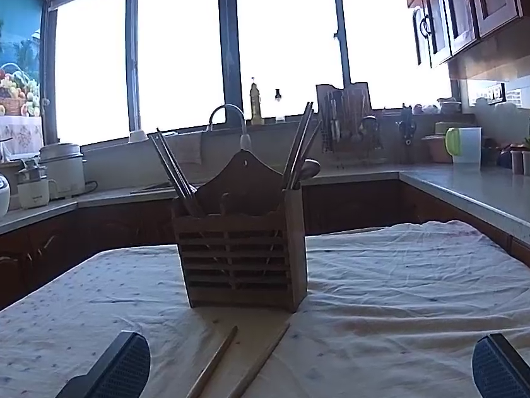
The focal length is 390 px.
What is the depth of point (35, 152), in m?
2.053
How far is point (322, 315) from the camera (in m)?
0.418
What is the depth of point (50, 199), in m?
1.687
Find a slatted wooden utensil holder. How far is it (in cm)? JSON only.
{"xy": [242, 254], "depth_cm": 43.8}
